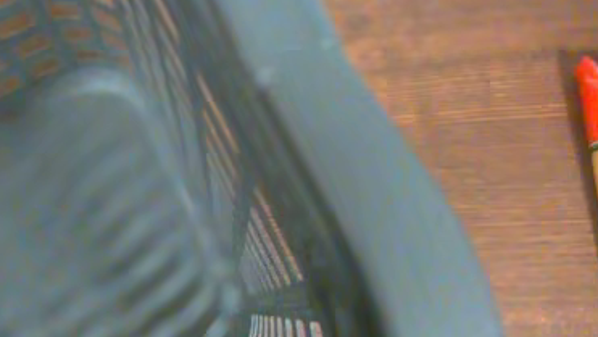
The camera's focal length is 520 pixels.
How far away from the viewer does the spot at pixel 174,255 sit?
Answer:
Approximately 32.8 centimetres.
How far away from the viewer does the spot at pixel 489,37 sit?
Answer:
Approximately 41.2 centimetres.
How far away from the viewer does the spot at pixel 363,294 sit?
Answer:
Approximately 8.6 centimetres.
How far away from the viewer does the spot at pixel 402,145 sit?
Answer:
Approximately 9.0 centimetres.
